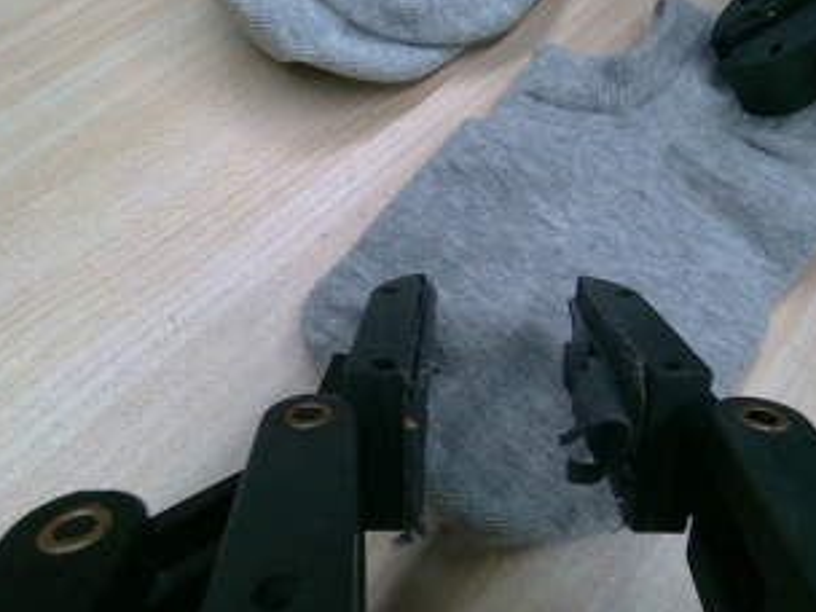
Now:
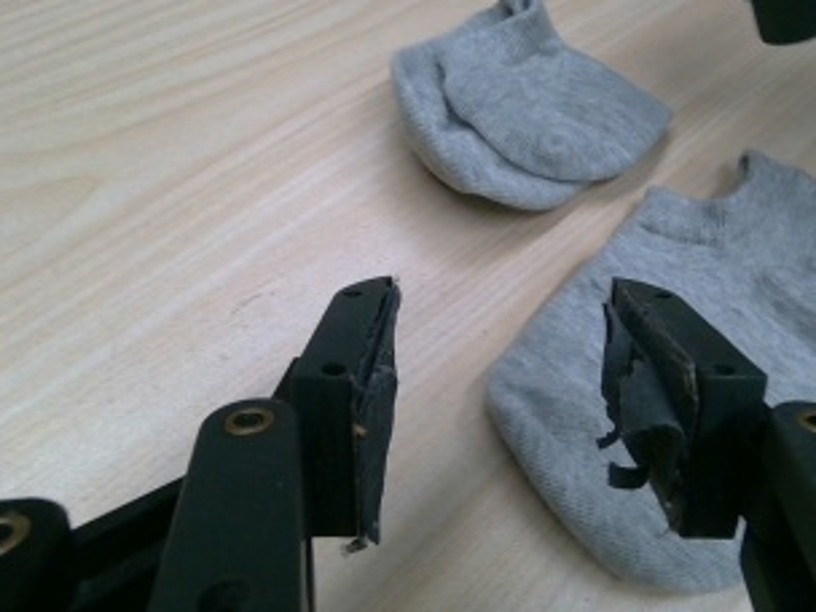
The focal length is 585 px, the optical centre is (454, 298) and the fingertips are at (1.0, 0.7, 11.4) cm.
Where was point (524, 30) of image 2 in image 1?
out of view
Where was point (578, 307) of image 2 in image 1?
[434, 197]
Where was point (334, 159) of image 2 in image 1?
[136, 39]
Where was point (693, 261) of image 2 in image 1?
[589, 133]
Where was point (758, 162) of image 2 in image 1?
[675, 7]
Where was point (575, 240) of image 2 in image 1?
[445, 116]
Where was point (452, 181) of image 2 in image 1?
[283, 54]
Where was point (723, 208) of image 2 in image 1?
[625, 65]
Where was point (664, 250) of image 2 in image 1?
[553, 122]
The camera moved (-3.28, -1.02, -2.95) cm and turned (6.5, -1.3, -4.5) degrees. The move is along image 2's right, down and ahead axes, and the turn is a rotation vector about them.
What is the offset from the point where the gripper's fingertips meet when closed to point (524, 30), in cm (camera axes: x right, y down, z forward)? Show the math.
In image 1: out of view, so can't triangulate
Depth ≈ 19.7 cm
Right of the camera = (x - centre x) · depth / focal length = (524 - 454) · 19.7 / 585 = 2.4 cm
Down from the camera = (y - centre y) · depth / focal length = (30 - 298) · 19.7 / 585 = -9.0 cm
Offset = (right, down, depth) - fingertips = (2.4, -9.0, 19.7) - (1.0, 0.7, 11.4) = (1.4, -9.7, 8.3) cm
Between the fingers? no
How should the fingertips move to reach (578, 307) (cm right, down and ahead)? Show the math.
In image 1: (434, 197)
Lens distortion: small
Corrected for the turn = (434, 197) rotated by (-6.5, 1.3, 4.5) degrees = (453, 264)
Parallax in x = 453 - 578 = -125 px
Pixels from centre = 453 - 454 = -1 px
Depth = (focal length · move right - pixels from centre · move ahead) / parallax = (585 · (-3.28) - (-1) · (-2.95)) / (-125) = (-1918.8 - 2.95) / (-125) = -1921.75 / (-125) = 15.4 cm
Right of the camera = (x - centre x) · depth / focal length = (578 - 454) · 15.4 / 585 = 3.3 cm
Down from the camera = (y - centre y) · depth / focal length = (307 - 298) · 15.4 / 585 = 0.2 cm
Offset = (right, down, depth) - fingertips = (3.3, 0.2, 15.4) - (1.0, 0.7, 11.4) = (2.3, -0.5, 4.0) cm
Between the fingers? no
